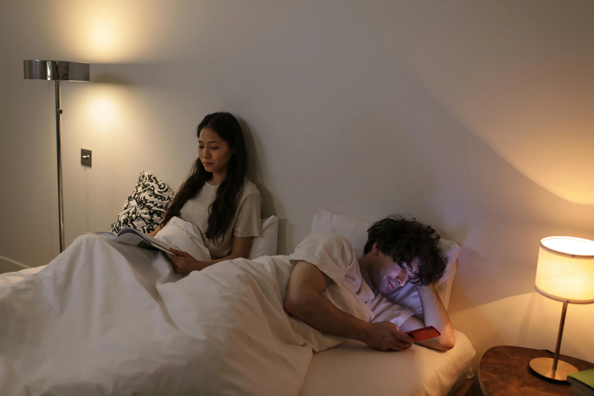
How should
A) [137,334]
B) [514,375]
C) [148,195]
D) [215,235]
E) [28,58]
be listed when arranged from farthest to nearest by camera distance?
[28,58] > [148,195] > [215,235] > [514,375] > [137,334]

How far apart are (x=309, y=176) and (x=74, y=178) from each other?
1930 millimetres

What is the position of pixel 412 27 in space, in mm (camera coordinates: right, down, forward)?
(442, -653, 1737)

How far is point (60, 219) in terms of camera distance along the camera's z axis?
9.55ft

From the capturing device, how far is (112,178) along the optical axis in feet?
9.69

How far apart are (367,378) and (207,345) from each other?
1.66 ft

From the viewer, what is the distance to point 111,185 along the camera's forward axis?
2969 mm

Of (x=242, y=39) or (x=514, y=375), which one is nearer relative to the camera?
(x=514, y=375)

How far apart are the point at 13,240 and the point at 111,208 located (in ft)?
3.51

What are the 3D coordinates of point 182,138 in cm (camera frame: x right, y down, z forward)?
(-65, -34, 256)

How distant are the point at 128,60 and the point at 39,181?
3.96 feet

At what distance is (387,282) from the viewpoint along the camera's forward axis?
1760mm

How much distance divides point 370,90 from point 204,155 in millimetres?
867

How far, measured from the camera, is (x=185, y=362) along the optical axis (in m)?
1.11

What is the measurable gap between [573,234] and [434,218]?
0.47m

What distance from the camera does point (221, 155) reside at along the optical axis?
222 centimetres

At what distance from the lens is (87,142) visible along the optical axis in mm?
3045

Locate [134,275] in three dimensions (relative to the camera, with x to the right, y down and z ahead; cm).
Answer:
(-52, 25, 145)

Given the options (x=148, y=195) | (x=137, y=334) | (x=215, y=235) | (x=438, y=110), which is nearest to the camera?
(x=137, y=334)

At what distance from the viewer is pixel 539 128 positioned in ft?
5.07

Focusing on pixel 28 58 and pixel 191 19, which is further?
pixel 28 58

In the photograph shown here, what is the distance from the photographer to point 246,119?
2.29 m

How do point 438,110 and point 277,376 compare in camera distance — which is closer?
point 277,376
